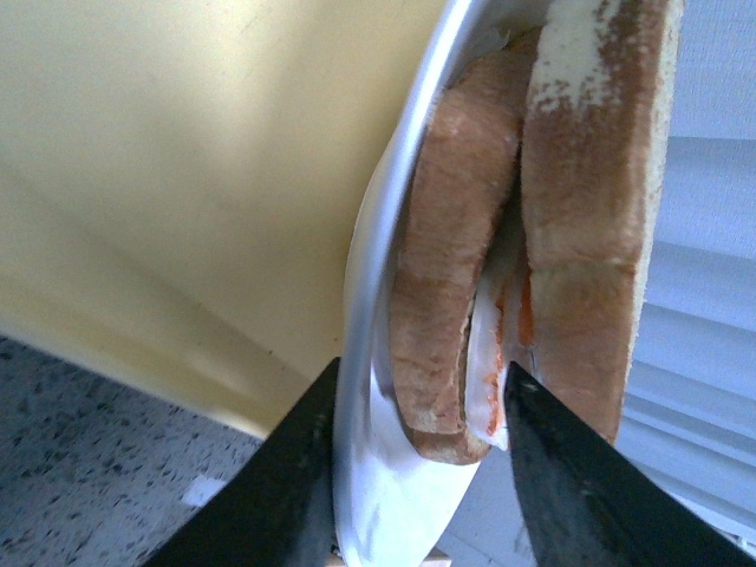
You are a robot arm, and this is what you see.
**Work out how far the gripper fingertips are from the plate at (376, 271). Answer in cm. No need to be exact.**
4 cm.

